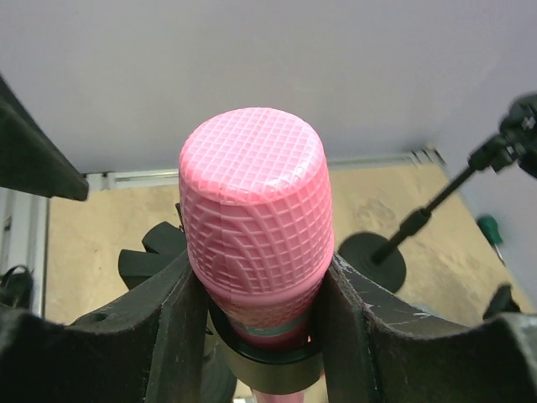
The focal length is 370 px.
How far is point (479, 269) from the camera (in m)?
0.610
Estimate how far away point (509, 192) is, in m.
0.641
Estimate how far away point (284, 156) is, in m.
0.085
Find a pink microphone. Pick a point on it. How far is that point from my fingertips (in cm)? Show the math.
Where the fingertips would meet: at (262, 271), depth ~ 14.8 cm
Pink microphone: at (253, 174), depth ~ 8.1 cm
Forward = object depth - fingertip depth = 8.1 - 14.8 = -6.7 cm
Right of the fingertips ~ -0.1 cm
Down from the fingertips ~ -3.3 cm
Total distance = sqrt(forward**2 + right**2 + down**2) = sqrt((-6.7)**2 + (-0.1)**2 + (-3.3)**2) = 7.5 cm
